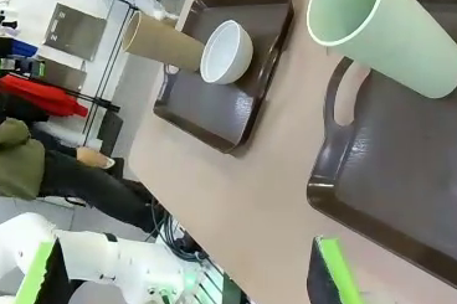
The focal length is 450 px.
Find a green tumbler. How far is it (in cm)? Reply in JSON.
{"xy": [430, 60], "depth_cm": 35.7}
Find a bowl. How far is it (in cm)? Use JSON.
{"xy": [226, 60], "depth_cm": 76.0}
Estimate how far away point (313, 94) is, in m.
0.59
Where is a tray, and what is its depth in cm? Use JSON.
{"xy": [215, 113], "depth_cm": 81.4}
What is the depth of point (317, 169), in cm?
51.2
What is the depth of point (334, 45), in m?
0.34
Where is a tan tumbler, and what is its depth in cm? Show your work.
Pixel: (148, 39)
Endpoints: (157, 60), (172, 27)
Apparent size = √((172 − 157)² + (60 − 27)²) = 36 px
Physical size ≈ 7.1 cm
Depth = focal length × physical size / apparent size = 450 × 7.1 / 36 = 88.8 cm
